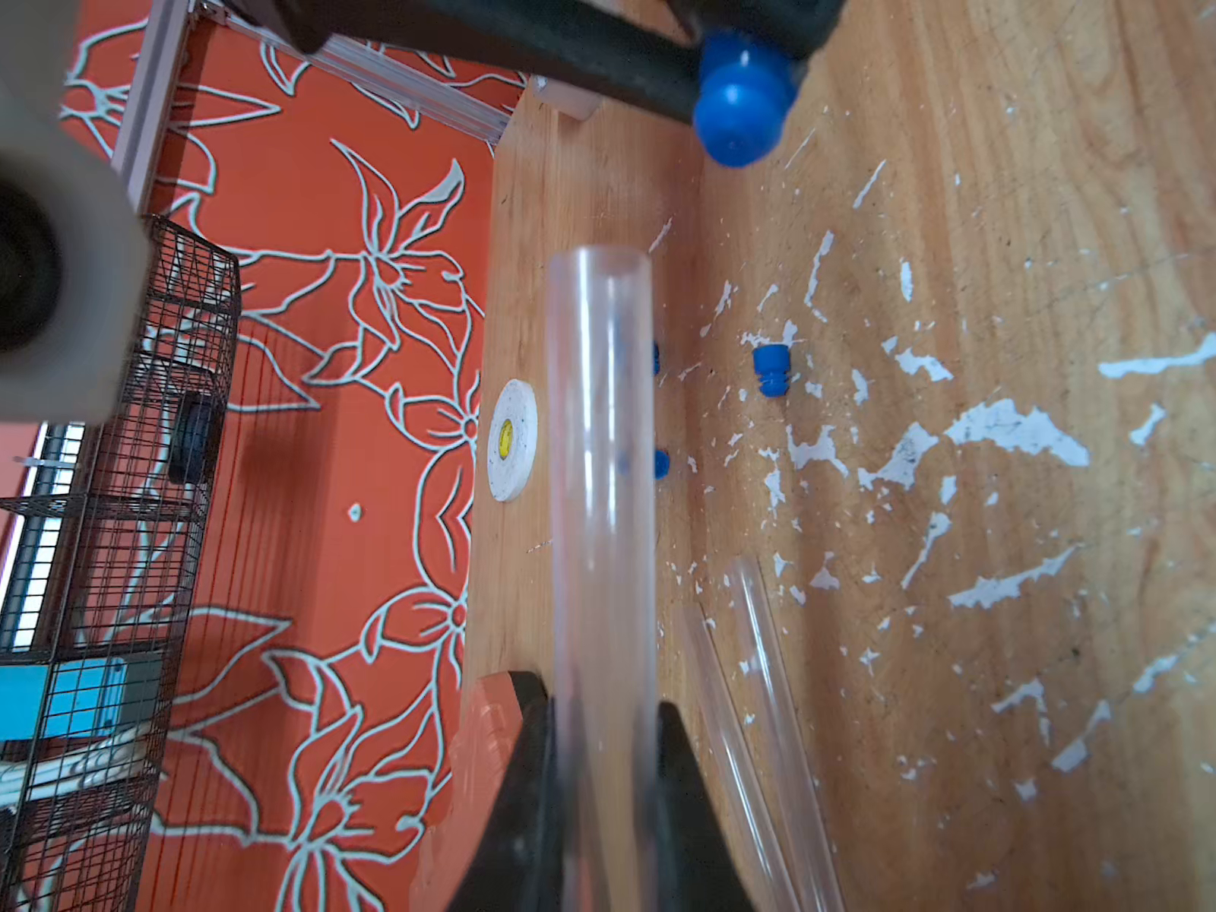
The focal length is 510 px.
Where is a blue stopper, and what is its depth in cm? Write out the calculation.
Position in the image: (747, 80)
Edge pixels: (700, 95), (790, 107)
Size in the image = √((790 − 700)² + (107 − 95)²) = 91 px
True size ≈ 1.4 cm
Depth = focal length × true size / size in the image = 510 × 1.4 / 91 = 7.8 cm
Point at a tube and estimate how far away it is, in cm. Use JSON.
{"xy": [610, 752], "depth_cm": 7.1}
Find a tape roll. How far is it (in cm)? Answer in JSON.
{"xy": [514, 419], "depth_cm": 53.5}
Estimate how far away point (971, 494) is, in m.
0.166
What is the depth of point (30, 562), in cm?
44.6
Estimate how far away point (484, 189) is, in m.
0.811
